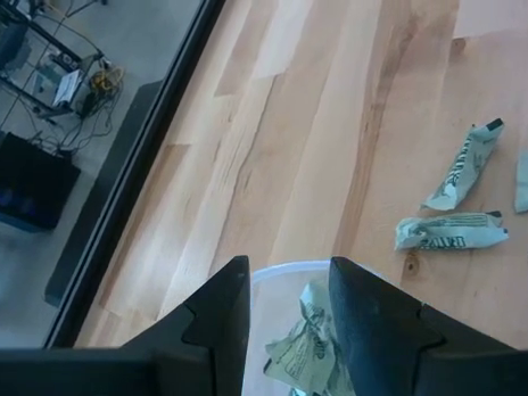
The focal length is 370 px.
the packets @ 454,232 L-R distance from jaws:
0.086 m right
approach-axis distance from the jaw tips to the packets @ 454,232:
0.069 m
